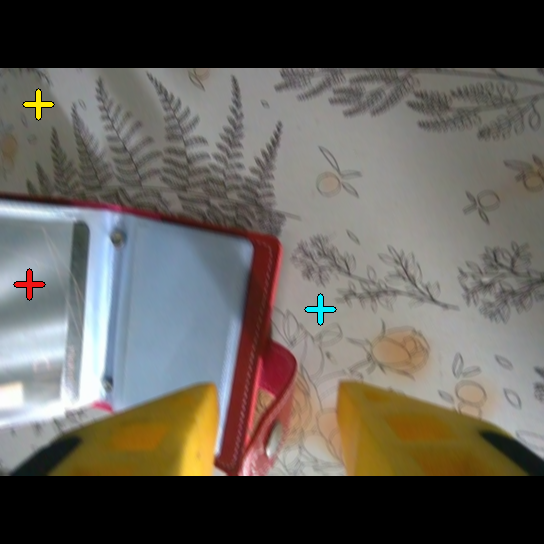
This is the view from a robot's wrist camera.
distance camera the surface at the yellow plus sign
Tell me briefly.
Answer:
Close to 17.3 cm.
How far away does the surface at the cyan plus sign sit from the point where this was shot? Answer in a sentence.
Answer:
The camera is 12.8 cm from the surface at the cyan plus sign.
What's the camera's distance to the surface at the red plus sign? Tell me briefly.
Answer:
Roughly 12.9 cm from the viewpoint.
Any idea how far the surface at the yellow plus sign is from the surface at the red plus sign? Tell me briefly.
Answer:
Best guess: 10.6 cm.
